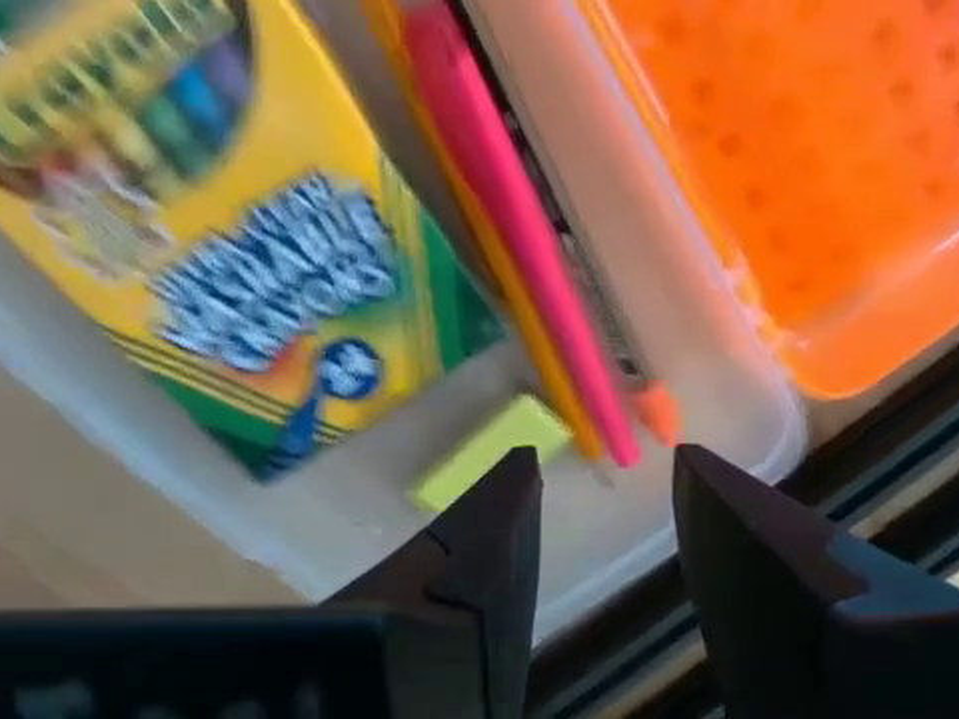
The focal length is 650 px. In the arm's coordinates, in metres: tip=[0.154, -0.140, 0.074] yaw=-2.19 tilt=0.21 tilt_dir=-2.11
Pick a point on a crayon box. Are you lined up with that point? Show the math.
Crayon box: pixel (152, 138)
Where the gripper would land: (532, 332)
Error right in the picture ≈ -0.079 m
Error up in the picture ≈ 0.053 m
Picture right, in the arm's axes = (cos(yaw), sin(yaw)) = (cos(-2.19), sin(-2.19)) = (-0.580, -0.814)
Picture up, in the arm's axes = (-sin(yaw), cos(yaw)) = (0.814, -0.580)
Move = error right × picture right + error up × picture up = -0.079 × (-0.580, -0.814) + 0.053 × (0.814, -0.580) = (0.089, 0.034) m
New position = tip + move = (0.154, -0.140) + (0.089, 0.034) = (0.243, -0.106) m
Distance to move = √(0.089² + 0.034²) = 0.095 m
Lined up (within 0.02 m)? 0.095 ≥ 0.02, so no
